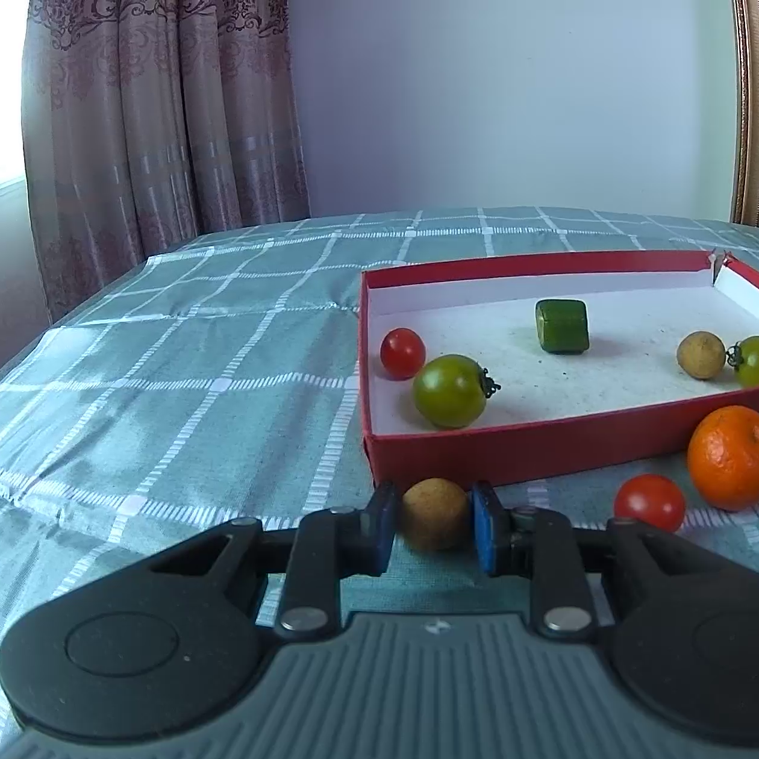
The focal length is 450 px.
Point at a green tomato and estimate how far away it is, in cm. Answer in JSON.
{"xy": [449, 392], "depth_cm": 19.9}
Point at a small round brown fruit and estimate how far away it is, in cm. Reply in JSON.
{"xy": [434, 527], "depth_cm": 13.9}
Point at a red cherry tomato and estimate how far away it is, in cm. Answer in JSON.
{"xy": [649, 503], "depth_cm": 14.3}
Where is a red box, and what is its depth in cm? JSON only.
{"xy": [509, 446], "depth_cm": 16.7}
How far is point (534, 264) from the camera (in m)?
0.333
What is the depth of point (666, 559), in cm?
7.8
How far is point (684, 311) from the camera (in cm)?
31.8
